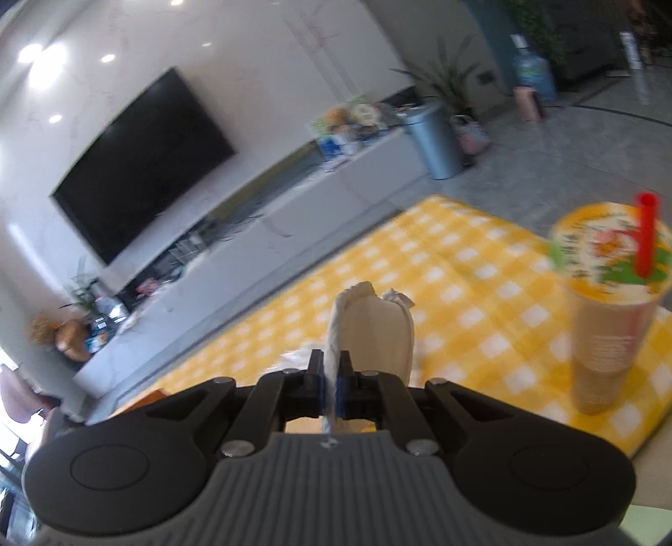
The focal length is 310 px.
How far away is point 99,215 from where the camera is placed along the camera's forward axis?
1.50 m

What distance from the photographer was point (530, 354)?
26.8cm

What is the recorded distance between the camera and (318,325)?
1.635 ft

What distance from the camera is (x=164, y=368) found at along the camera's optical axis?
1661mm

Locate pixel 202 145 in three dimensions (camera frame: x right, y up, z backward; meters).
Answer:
(-0.697, 0.747, -1.485)

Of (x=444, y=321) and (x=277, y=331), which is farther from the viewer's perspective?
(x=277, y=331)

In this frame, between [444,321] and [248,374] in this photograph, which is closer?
[444,321]

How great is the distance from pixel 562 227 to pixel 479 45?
2.31 m

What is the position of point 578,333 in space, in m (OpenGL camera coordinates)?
(0.150, -0.030, -0.147)

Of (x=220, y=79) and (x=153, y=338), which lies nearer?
(x=220, y=79)

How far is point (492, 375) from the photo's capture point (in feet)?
0.92

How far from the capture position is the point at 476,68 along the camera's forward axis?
1620 mm

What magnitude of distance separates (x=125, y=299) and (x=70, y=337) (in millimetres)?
574

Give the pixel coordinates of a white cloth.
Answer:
[374, 332]

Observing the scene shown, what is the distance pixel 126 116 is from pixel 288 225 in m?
1.16

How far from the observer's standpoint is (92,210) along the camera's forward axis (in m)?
1.48

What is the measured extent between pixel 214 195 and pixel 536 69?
90.24 inches

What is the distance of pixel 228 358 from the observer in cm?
57.2
